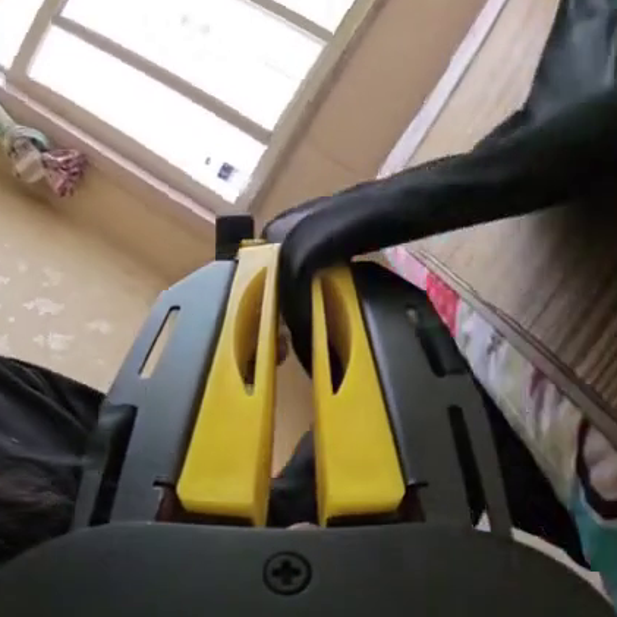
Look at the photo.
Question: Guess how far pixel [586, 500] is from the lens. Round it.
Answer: 0.21 m

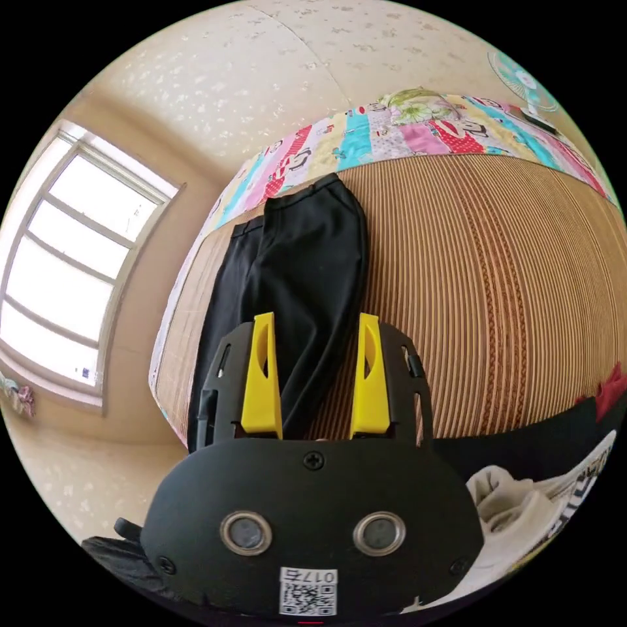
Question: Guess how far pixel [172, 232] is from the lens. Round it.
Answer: 1.02 m

